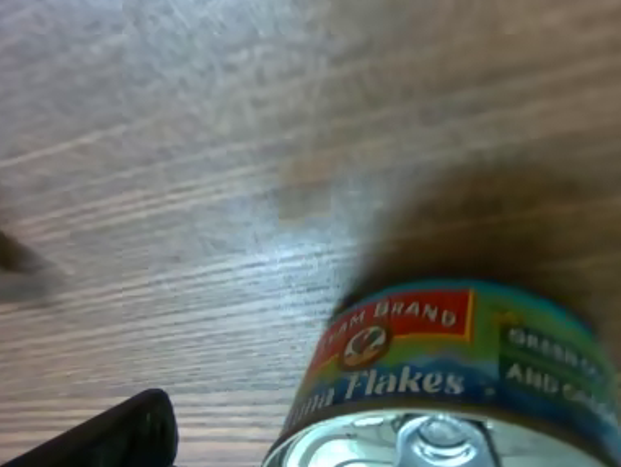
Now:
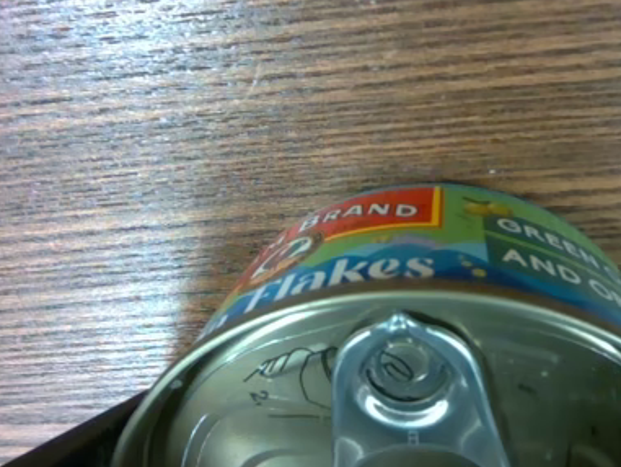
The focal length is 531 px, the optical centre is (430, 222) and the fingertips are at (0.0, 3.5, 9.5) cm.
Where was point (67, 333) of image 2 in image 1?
[223, 335]
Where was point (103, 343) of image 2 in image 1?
[249, 339]
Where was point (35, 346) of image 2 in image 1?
[203, 344]
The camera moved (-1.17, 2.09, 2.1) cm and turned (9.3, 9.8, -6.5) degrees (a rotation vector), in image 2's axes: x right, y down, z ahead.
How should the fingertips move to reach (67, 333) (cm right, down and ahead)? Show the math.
In image 1: (223, 335)
Lens distortion: small
With the camera's turn undone = (223, 335) rotated by (-9.3, -9.8, 6.5) degrees = (77, 411)
Disparity in y = 411 - 333 = 78 px
Pixels from centre = 411 - 222 = 189 px
Depth = (focal length · move down - pixels from centre · move ahead) / disparity = (531 · 2.09 - 189 · 2.1) / 78 = (1109.79 - 396.9) / 78 = 712.89 / 78 = 9.1 cm
Right of the camera = (x - centre x) · depth / focal length = (67 - 430) · 9.1 / 531 = -6.2 cm
Down from the camera = (y - centre y) · depth / focal length = (333 - 222) · 9.1 / 531 = 1.9 cm
Offset = (right, down, depth) - fingertips = (-6.2, 1.9, 9.1) - (0.0, 3.5, 9.5) = (-6.2, -1.6, -0.4) cm
Would closing now pinch that exact spot? no
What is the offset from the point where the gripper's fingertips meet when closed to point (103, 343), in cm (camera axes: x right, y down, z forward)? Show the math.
In image 1: (249, 339)
Lens distortion: small
With the camera's turn undone = (249, 339) rotated by (-9.3, -9.8, 6.5) degrees = (108, 417)
Disparity in y = 417 - 343 = 74 px
Pixels from centre = 417 - 222 = 195 px
Depth = (focal length · move down - pixels from centre · move ahead) / disparity = (531 · 2.09 - 195 · 2.1) / 74 = (1109.79 - 409.5) / 74 = 700.29 / 74 = 9.5 cm
Right of the camera = (x - centre x) · depth / focal length = (103 - 430) · 9.5 / 531 = -5.9 cm
Down from the camera = (y - centre y) · depth / focal length = (343 - 222) · 9.5 / 531 = 2.2 cm
Offset = (right, down, depth) - fingertips = (-5.9, 2.2, 9.5) - (0.0, 3.5, 9.5) = (-5.9, -1.3, 0.0) cm
Would closing now pinch that exact spot? no
